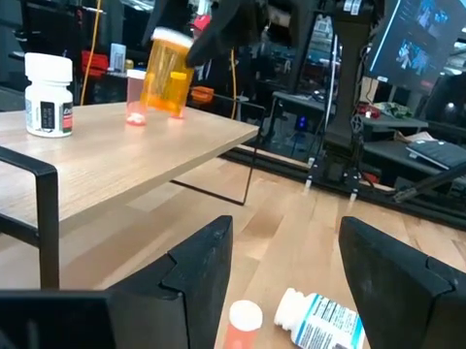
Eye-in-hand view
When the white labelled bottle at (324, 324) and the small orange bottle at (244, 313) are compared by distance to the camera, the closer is the small orange bottle.
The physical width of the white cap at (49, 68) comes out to 0.8 in.
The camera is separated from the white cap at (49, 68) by 10.2 in.
